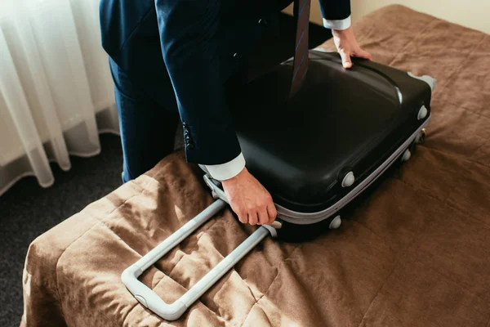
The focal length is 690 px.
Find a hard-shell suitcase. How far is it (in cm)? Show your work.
Position in the image: (308, 151)
Edge pixels: (136, 296), (408, 73)
Size in the image = √((408 - 136)² + (296 - 73)²) = 352 px
Real size ≈ 81.4 cm
Depth = focal length × real size / size in the image = 690 × 81.4 / 352 = 159.6 cm
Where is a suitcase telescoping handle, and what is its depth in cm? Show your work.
Position in the image: (206, 280)
Edge pixels: (137, 298), (278, 223)
Size in the image = √((278 - 137)² + (298 - 223)²) = 160 px
Real size ≈ 34.2 cm
Depth = focal length × real size / size in the image = 690 × 34.2 / 160 = 147.5 cm
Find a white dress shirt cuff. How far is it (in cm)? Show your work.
Position in the image: (226, 168)
Edge pixels: (210, 174), (244, 163)
Size in the image = √((244 - 210)² + (174 - 163)²) = 36 px
Real size ≈ 7.7 cm
Depth = focal length × real size / size in the image = 690 × 7.7 / 36 = 147.6 cm
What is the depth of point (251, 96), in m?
1.703
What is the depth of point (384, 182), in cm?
174.4
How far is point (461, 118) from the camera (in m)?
1.948
